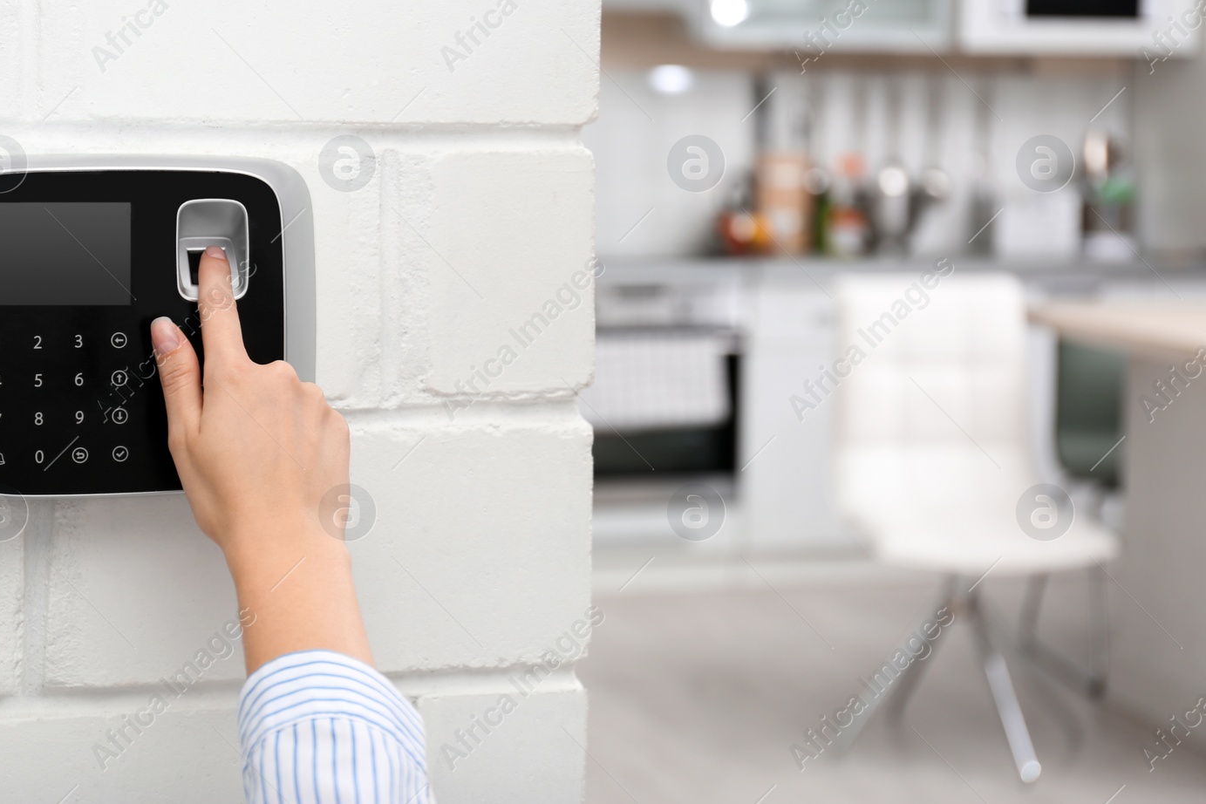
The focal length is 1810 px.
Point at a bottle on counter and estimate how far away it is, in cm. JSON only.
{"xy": [847, 211], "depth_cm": 469.7}
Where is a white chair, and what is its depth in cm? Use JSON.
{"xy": [948, 453], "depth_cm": 341.9}
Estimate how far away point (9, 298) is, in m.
1.35
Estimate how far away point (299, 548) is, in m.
1.33
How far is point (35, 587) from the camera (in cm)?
139.1
